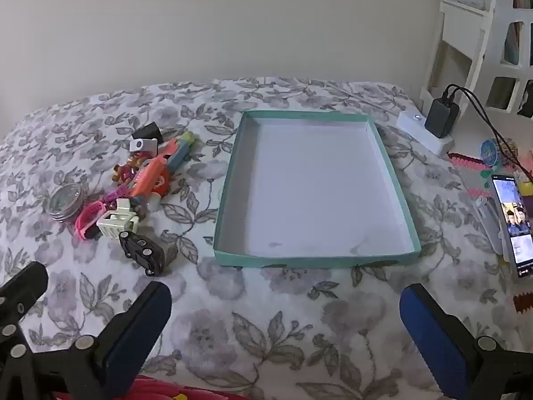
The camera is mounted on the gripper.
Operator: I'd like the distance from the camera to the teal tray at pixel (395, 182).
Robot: 36.3 cm.
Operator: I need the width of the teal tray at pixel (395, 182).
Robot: The teal tray at pixel (395, 182): about 24.6 cm.
